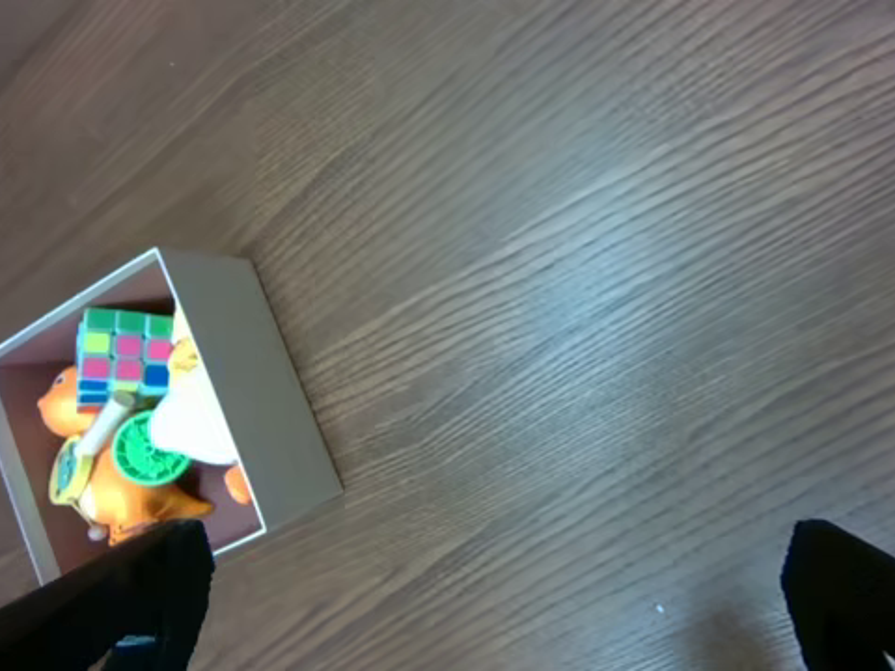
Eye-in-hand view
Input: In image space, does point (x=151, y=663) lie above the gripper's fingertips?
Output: no
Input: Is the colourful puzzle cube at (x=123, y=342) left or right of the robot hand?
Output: left
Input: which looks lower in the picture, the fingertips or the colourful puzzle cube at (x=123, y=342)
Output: the fingertips
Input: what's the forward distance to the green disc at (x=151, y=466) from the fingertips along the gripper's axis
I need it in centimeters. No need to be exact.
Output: 27 centimeters
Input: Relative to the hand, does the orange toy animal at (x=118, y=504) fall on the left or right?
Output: left
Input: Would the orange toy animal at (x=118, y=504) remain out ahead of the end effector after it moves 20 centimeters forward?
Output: yes
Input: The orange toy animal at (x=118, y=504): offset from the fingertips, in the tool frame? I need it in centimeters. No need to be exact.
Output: 26 centimeters left, then 22 centimeters down, then 26 centimeters forward
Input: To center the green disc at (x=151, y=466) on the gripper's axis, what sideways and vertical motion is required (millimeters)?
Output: 235 millimeters left, then 186 millimeters down
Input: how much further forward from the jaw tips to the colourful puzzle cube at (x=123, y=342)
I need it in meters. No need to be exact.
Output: 0.30 meters
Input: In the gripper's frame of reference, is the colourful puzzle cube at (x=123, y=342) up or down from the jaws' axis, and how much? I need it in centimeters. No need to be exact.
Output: 11 centimeters down
